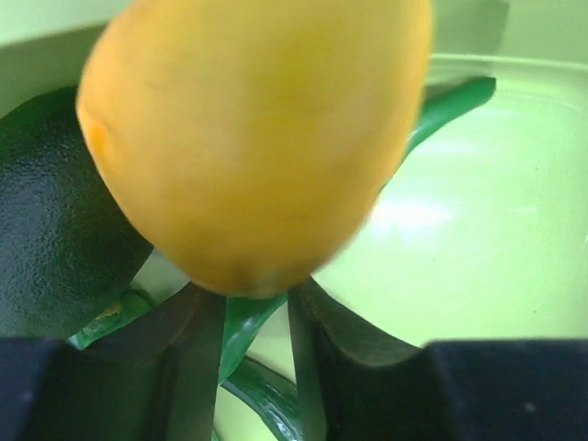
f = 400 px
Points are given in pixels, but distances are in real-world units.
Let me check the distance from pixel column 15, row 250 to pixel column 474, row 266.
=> About 6.4 inches
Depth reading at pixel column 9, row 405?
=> About 1.1 inches
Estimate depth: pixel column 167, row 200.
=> About 4.0 inches
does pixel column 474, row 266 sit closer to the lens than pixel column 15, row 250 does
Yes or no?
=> No
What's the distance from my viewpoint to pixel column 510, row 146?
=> About 5.8 inches
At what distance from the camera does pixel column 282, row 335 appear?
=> About 7.0 inches
